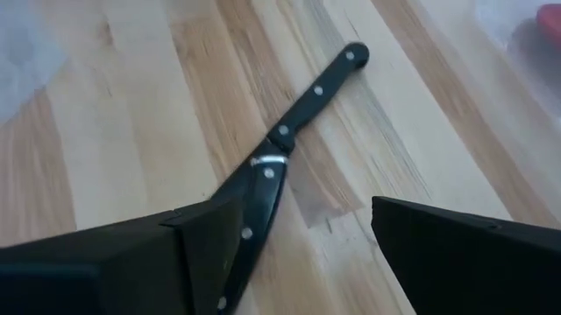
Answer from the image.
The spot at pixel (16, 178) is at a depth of 179 millimeters.
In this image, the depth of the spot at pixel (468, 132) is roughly 207 millimeters.
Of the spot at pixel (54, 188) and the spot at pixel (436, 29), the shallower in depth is the spot at pixel (54, 188).
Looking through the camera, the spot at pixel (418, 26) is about 241 millimeters away.
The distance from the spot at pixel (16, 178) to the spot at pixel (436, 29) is 332 millimeters.
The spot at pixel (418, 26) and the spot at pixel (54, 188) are 299 millimeters apart.
